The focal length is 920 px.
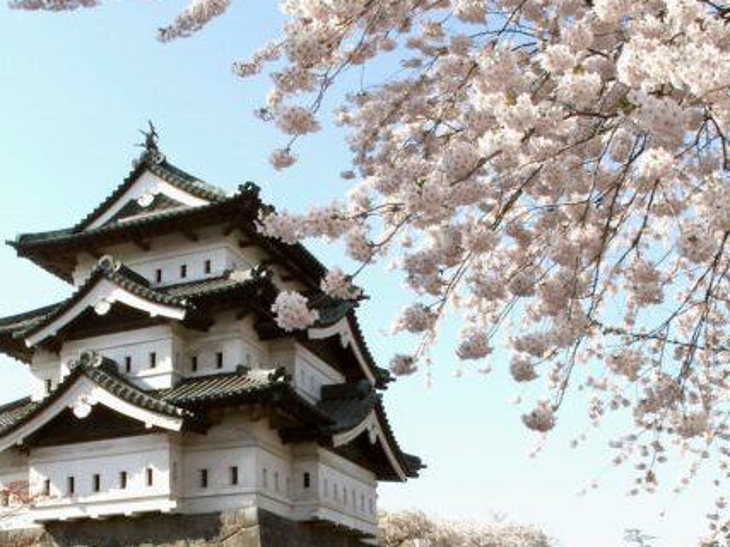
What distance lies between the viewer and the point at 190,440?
15.0 metres

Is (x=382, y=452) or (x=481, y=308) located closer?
(x=481, y=308)

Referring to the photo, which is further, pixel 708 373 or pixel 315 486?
pixel 315 486

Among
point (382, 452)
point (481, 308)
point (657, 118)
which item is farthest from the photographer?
point (382, 452)

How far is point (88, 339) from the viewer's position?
53.8 ft

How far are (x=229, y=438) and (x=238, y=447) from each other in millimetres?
218

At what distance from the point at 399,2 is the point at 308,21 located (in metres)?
0.62

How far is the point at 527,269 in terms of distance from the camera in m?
6.25

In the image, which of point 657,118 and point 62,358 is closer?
point 657,118

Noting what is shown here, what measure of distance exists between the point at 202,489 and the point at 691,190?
1040 cm

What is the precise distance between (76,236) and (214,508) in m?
6.04

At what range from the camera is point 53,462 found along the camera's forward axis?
50.2ft

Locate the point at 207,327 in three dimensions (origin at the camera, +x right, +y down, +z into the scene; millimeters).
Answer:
(-2698, 924, 15793)

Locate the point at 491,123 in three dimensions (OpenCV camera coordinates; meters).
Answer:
(0.75, -0.89, 5.49)

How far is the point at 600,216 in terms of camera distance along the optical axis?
6.08m

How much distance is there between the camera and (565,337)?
5541mm

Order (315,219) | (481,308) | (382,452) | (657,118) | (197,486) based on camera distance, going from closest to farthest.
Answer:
(657,118)
(315,219)
(481,308)
(197,486)
(382,452)

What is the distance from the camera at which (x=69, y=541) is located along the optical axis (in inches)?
587

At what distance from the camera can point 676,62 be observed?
3.85 m

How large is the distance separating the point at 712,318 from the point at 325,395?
10.8 metres

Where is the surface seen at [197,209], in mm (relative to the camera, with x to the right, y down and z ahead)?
(-2971, -1135, 16354)

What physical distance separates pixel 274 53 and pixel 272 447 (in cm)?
971

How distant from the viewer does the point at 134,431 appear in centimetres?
1478
